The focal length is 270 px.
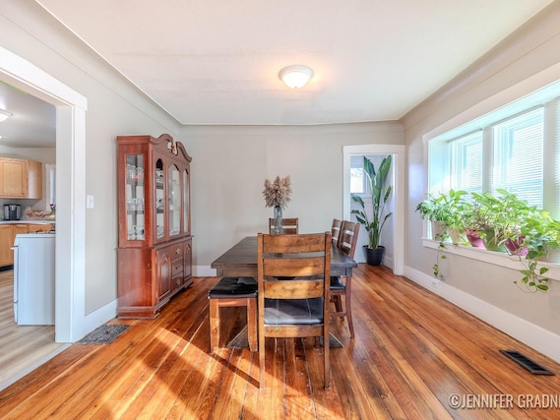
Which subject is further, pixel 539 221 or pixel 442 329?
pixel 442 329

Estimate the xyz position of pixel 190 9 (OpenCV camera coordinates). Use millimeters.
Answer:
(-607, -1355, 1793)

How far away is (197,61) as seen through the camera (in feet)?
7.97

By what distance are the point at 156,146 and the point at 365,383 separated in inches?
113

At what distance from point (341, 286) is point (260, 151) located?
9.13 ft

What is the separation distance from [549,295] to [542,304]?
0.33 ft

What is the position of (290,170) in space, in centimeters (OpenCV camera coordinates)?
(17, -65, 444)

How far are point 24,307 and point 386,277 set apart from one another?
14.6 feet

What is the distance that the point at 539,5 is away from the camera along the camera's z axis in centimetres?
184

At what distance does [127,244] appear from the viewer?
2.78m

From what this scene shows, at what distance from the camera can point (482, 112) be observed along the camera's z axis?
2610 mm

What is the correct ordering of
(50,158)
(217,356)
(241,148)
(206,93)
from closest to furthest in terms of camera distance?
(217,356) → (206,93) → (241,148) → (50,158)

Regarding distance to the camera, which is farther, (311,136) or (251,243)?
(311,136)

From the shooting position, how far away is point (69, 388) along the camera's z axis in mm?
1662

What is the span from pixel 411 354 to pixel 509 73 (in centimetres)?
249

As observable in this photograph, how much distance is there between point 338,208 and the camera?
4.44 m

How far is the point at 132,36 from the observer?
2085mm

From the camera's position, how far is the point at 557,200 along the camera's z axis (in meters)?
2.14

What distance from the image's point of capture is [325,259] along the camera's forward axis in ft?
5.34

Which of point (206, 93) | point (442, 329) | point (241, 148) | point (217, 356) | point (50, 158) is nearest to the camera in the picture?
point (217, 356)

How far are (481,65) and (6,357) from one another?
15.6ft

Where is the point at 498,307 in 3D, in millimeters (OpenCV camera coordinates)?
(2011, 899, 2492)

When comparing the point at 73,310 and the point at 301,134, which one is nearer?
the point at 73,310
